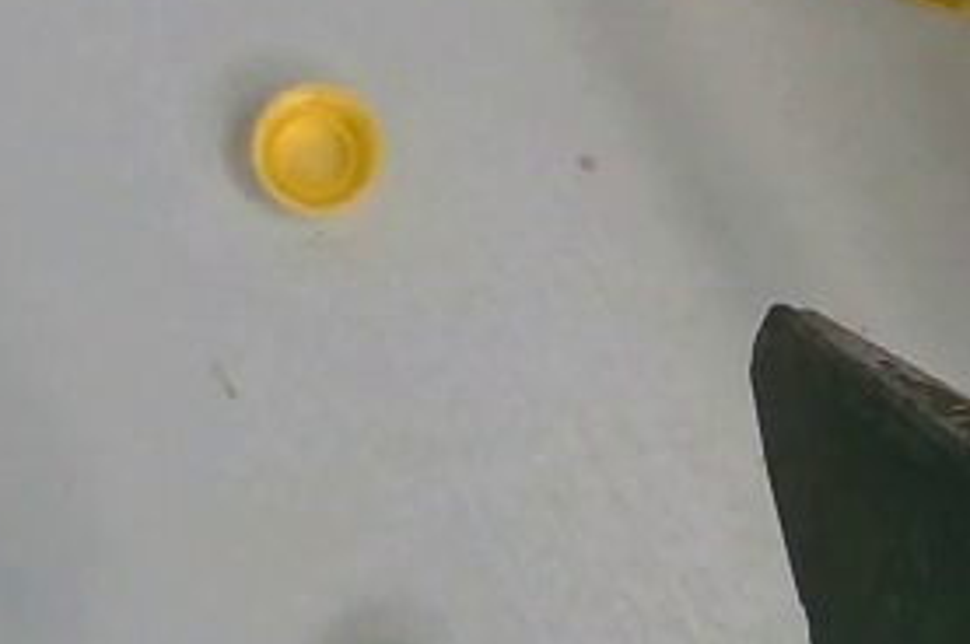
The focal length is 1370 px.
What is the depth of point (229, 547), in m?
0.303
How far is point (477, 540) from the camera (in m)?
0.315
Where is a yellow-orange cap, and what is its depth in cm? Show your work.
Position in the image: (313, 141)
Endpoints: (250, 148), (383, 148)
Size in the image = 383 - 250 = 133 px
Actual size ≈ 3.2 cm
Depth = focal length * actual size / size in the image = 1370 * 3.2 / 133 = 33.0 cm
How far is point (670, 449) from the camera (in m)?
0.329
